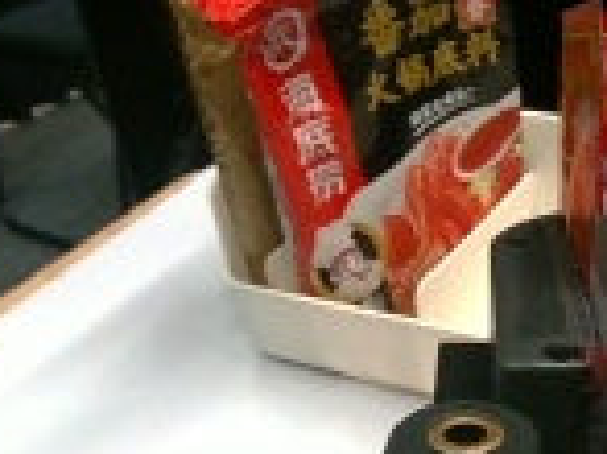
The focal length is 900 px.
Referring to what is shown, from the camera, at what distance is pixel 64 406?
464 millimetres

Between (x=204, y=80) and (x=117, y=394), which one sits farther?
(x=117, y=394)

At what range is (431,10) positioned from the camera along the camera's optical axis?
1.330 ft

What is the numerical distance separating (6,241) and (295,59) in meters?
1.85

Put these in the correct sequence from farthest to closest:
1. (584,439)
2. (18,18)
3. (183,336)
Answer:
(18,18) → (183,336) → (584,439)

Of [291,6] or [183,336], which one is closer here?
[291,6]

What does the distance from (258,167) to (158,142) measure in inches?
46.90

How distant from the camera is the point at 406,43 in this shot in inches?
16.00

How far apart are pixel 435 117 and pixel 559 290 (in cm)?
33.7

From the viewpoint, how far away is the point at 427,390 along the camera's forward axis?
0.41 meters

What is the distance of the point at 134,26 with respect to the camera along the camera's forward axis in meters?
1.50

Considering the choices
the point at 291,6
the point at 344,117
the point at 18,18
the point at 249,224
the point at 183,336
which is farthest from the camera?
the point at 18,18

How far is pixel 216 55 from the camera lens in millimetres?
398

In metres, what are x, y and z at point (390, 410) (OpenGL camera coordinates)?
(0.041, -0.086, -0.415)

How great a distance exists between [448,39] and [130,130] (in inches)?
47.93

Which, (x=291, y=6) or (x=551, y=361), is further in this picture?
(x=291, y=6)

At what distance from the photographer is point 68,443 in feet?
1.44

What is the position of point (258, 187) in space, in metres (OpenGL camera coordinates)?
(-0.019, 0.018, -0.432)

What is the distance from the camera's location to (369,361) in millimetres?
419

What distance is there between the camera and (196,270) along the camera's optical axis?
56.2 centimetres

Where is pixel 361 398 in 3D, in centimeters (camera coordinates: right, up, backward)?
(2.8, -8.2, -42.7)

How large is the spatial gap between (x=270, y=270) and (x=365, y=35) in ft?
0.39

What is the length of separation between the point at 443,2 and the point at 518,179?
0.10m
